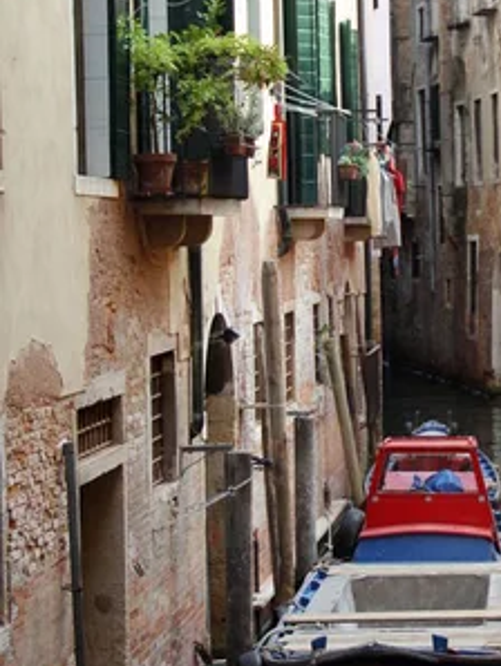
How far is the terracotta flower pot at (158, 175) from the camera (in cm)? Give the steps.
Edges: (155, 152), (155, 197)
Actual size ≈ 22.3 cm
Size in the image = 197 - 152 = 45 px
Focal length ≈ 2110 px
Depth = focal length · actual size / size in the image = 2110 · 22.3 / 45 = 1045.6 cm
